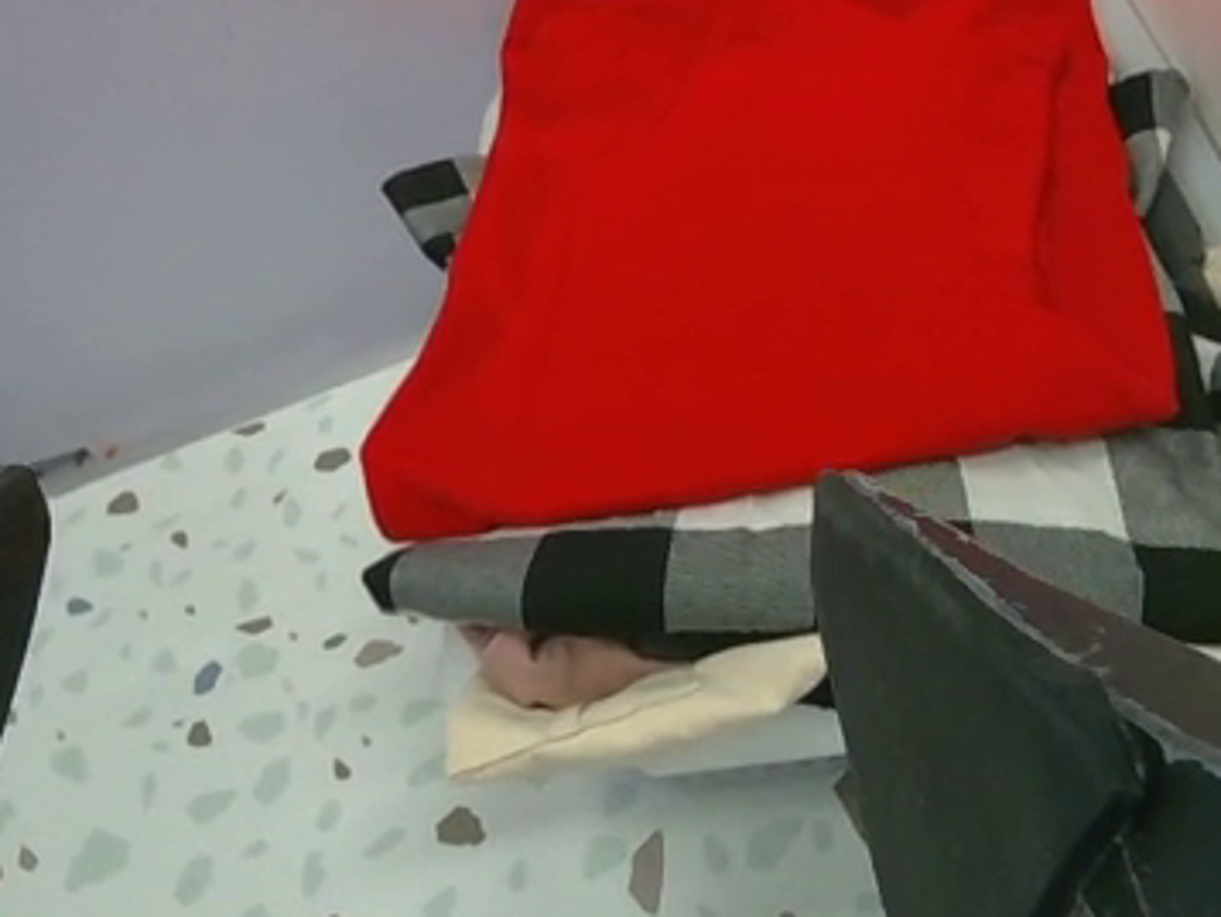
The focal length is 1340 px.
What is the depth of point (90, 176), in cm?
62.3
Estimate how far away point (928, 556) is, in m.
0.11
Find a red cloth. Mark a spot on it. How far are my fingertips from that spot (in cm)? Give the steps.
Where the fingertips would meet: at (423, 502), depth ≈ 14.8 cm
Red cloth: at (805, 220), depth ≈ 47.1 cm
Ahead = object depth − fingertip depth = 47.1 − 14.8 = 32.3 cm
Right of the fingertips ≈ 11.7 cm
Down from the fingertips ≈ -4.6 cm
Distance = √(ahead² + right² + down²) = √(32.3² + 11.7² + (-4.6)²) = 34.7 cm
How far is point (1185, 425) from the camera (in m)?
0.34
